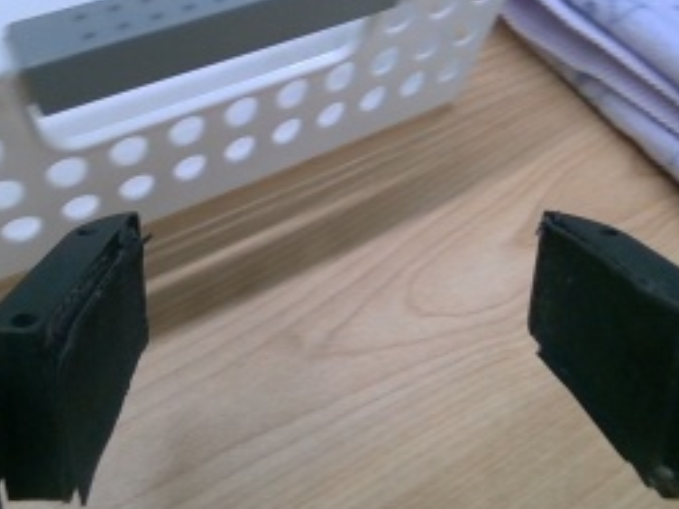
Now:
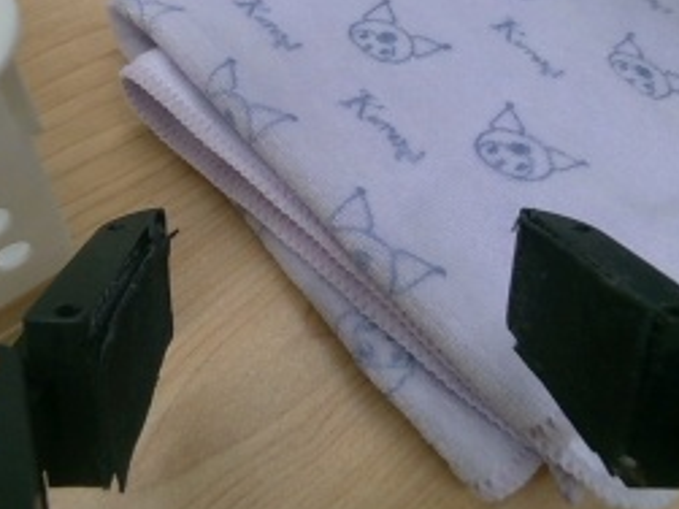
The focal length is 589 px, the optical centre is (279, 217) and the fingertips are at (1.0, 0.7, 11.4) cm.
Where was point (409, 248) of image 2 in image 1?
out of view
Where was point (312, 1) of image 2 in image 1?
out of view
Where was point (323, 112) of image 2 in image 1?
[664, 9]
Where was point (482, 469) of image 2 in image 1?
out of view
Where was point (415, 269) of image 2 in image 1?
out of view
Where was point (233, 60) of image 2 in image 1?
out of view
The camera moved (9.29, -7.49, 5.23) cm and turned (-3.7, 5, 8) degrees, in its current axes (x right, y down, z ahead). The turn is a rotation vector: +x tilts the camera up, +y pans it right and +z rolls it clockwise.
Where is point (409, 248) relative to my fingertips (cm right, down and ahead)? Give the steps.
In image 1: out of view, so can't triangulate
Depth by eye ≈ 13.5 cm
Right of the camera = (x - centre x) * depth / focal length = (409 - 279) * 13.5 / 589 = 3.0 cm
Down from the camera = (y - centre y) * depth / focal length = (248 - 217) * 13.5 / 589 = 0.7 cm
From the fingertips = (right, down, depth) - fingertips = (3.0, 0.7, 13.5) - (1.0, 0.7, 11.4) = (2.0, 0.0, 2.1) cm
Between the fingers? no
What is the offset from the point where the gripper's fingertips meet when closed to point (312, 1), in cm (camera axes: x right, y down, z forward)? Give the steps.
In image 1: out of view, so can't triangulate
Depth by eye ≈ 18.3 cm
Right of the camera = (x - centre x) * depth / focal length = (312 - 279) * 18.3 / 589 = 1.0 cm
Down from the camera = (y - centre y) * depth / focal length = (1 - 217) * 18.3 / 589 = -6.7 cm
From the fingertips = (right, down, depth) - fingertips = (1.0, -6.7, 18.3) - (1.0, 0.7, 11.4) = (0.0, -7.4, 6.9) cm
Between the fingers? no
